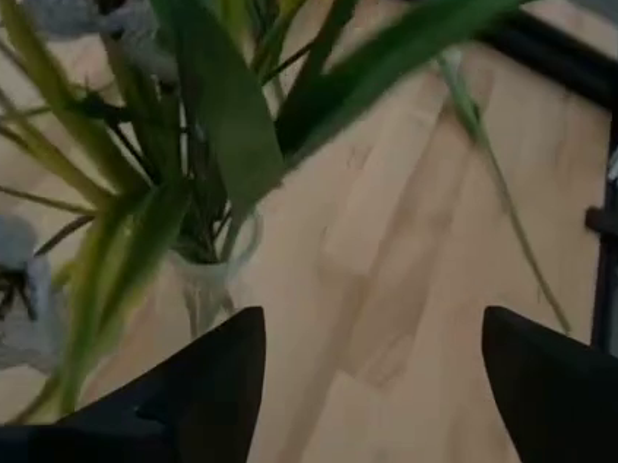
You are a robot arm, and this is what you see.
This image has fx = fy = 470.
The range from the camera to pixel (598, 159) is 528 mm.
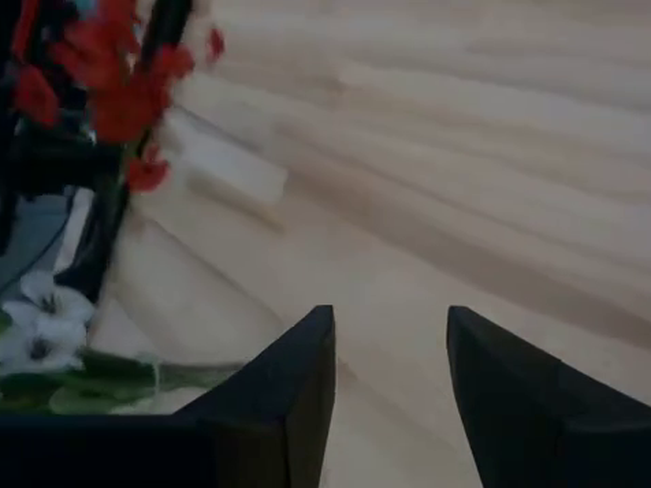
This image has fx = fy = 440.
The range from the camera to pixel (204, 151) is 564 mm.
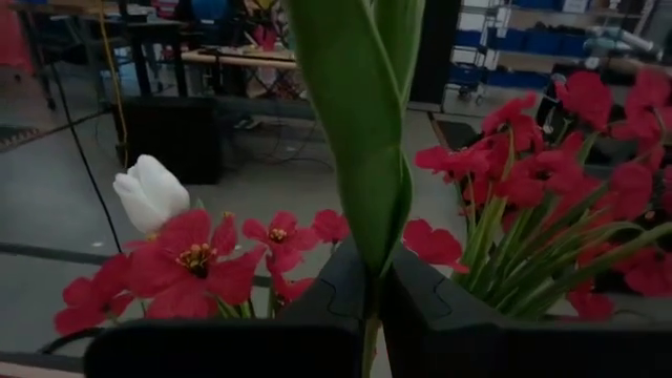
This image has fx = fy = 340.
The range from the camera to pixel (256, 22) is 2532 mm.
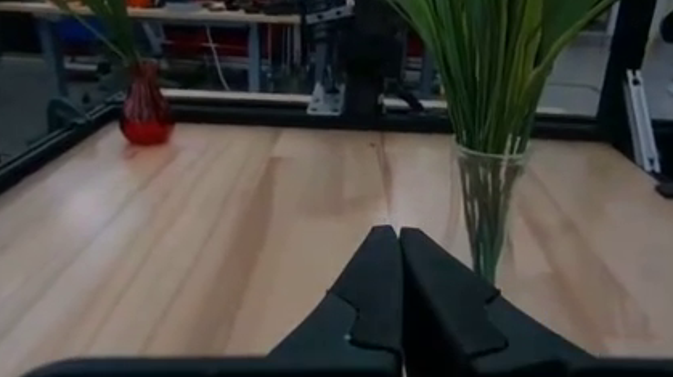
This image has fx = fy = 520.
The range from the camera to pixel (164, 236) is 471 mm.
